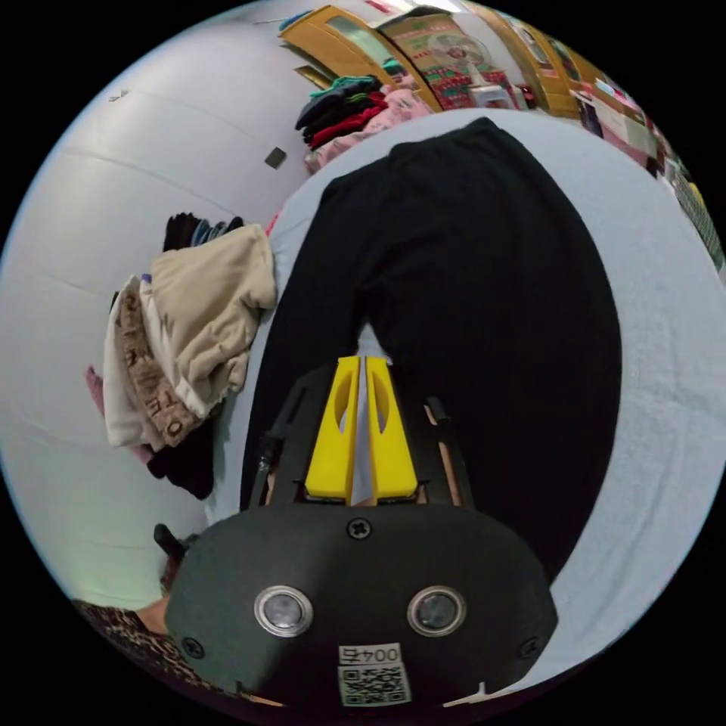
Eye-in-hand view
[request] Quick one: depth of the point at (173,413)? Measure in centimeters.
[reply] 41.6
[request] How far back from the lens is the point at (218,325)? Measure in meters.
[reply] 0.492
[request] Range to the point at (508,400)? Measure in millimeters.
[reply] 179
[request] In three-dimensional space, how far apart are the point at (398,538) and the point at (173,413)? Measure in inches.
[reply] 24.7
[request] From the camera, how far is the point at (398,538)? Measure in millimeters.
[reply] 44
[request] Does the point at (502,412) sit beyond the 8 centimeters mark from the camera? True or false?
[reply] true
